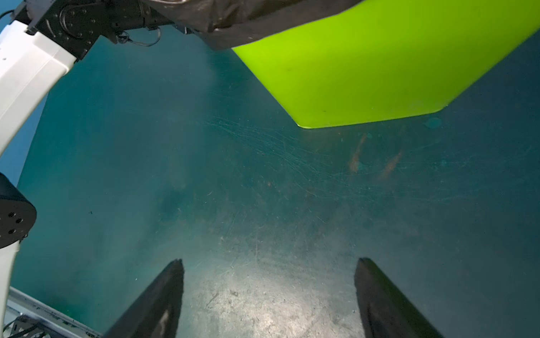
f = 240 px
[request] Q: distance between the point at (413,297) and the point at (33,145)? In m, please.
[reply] Around 0.864 meters.
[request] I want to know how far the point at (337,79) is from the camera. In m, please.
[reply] Around 0.231 meters.
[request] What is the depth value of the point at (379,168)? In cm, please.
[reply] Around 35.6 centimeters.
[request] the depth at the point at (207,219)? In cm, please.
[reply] Around 42.9 centimeters.
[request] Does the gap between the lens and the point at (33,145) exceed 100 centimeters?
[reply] No.
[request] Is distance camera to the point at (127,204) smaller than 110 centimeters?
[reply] Yes.
